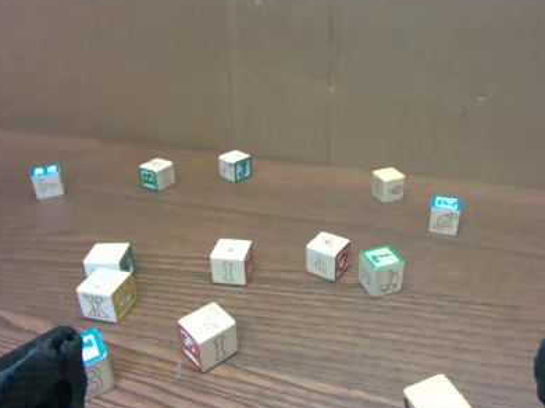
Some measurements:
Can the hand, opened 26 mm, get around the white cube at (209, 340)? No
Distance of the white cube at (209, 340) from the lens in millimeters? 308 mm
